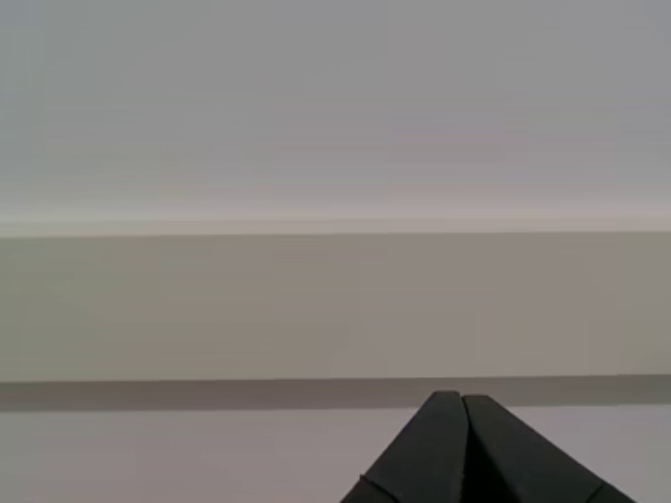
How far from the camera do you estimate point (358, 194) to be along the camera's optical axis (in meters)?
0.288

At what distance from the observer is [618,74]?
27.8 centimetres

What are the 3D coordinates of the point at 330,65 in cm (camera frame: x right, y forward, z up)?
(-0.2, 28.5, 7.3)

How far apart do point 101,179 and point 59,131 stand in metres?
0.024

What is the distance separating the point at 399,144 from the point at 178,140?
8.9cm

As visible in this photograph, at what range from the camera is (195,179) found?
0.292 m

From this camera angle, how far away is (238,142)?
29.0 centimetres

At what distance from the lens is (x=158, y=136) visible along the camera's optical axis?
291 mm

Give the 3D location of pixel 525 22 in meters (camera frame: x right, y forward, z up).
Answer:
(0.075, 0.279, 0.090)

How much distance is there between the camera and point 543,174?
283mm

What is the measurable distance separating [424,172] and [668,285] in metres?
0.110

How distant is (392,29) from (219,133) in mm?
80

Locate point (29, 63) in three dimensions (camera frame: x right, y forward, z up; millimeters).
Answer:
(-120, 291, 74)

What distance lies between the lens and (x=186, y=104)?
0.289m

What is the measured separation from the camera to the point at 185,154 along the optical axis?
292 millimetres

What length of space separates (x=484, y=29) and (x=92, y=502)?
261mm

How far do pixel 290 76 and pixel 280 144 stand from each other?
2.7 cm

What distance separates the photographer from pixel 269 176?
29.0 cm
